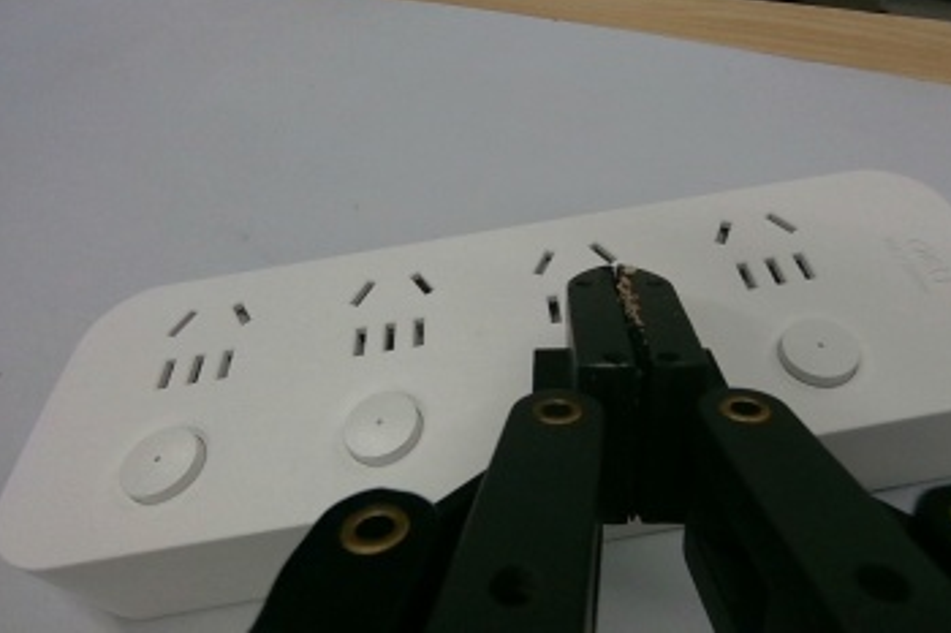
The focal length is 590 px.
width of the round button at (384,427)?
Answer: 0.6 in.
